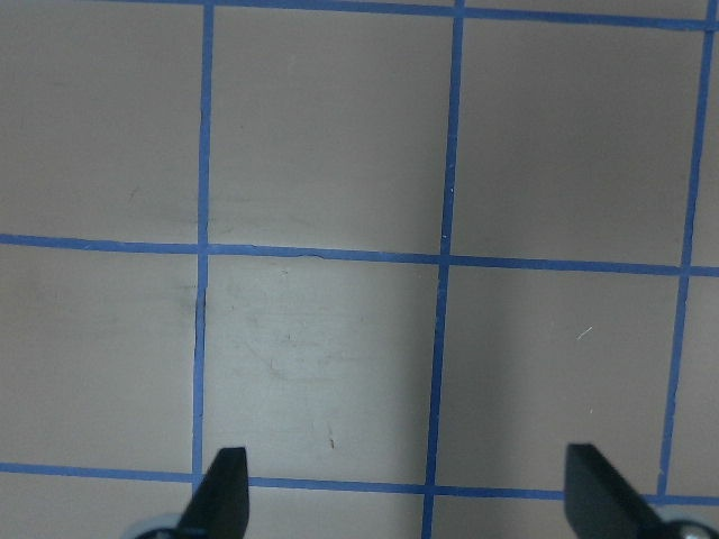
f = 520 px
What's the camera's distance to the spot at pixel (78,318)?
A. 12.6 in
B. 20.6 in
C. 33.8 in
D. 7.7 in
B
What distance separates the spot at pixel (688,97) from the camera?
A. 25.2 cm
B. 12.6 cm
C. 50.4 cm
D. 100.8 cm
C
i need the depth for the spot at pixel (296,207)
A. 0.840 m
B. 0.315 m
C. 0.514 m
C
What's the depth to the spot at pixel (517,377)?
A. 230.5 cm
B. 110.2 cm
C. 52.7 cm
C
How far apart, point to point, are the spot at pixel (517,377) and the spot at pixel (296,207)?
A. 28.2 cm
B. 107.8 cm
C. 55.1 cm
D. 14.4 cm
A
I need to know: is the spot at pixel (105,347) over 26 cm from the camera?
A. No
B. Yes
B
